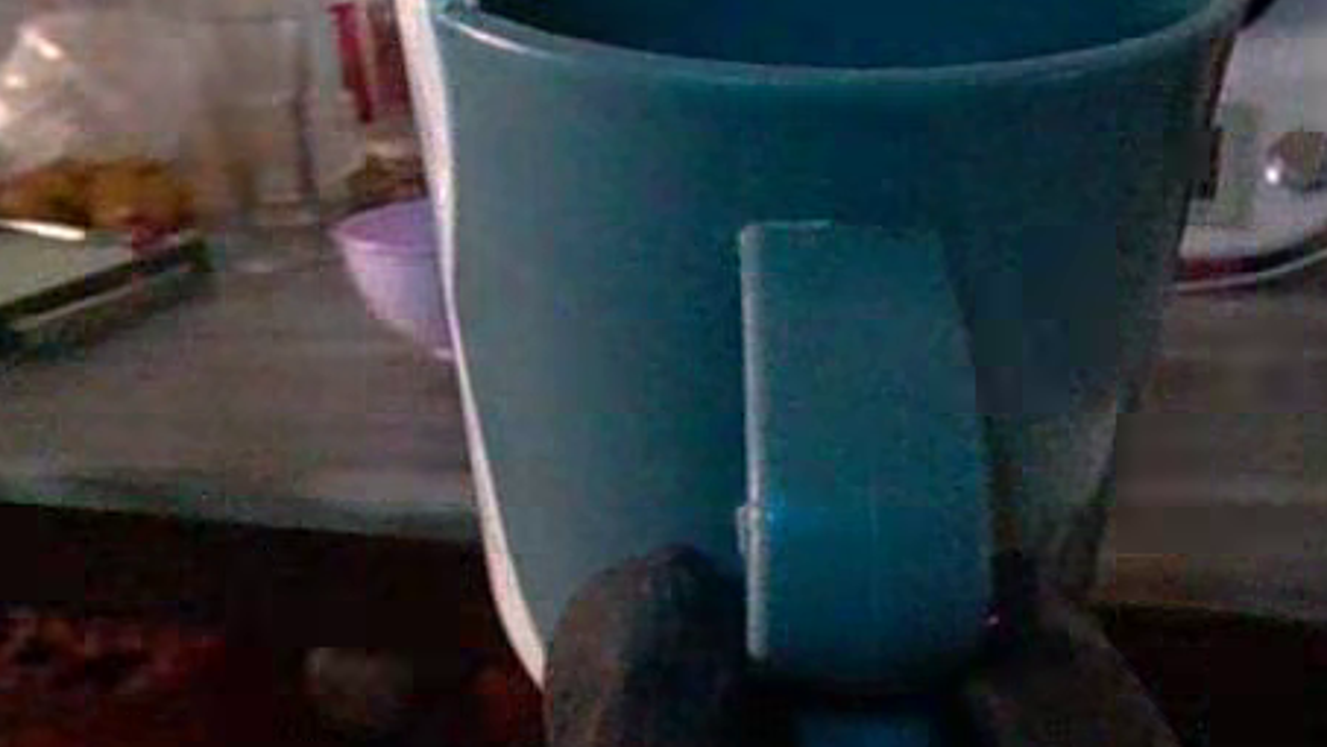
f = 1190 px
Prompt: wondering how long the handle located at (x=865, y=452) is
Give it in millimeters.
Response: approx. 32 millimeters

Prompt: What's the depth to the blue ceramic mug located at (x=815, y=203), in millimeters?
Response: approx. 82 millimeters

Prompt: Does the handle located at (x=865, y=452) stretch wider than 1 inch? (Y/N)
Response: N

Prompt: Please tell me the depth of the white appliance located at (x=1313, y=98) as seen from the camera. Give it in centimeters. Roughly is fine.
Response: approx. 65 centimeters

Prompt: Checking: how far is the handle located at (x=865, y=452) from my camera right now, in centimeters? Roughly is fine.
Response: approx. 7 centimeters

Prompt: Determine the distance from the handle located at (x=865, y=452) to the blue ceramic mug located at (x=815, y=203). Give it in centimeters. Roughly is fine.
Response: approx. 2 centimeters

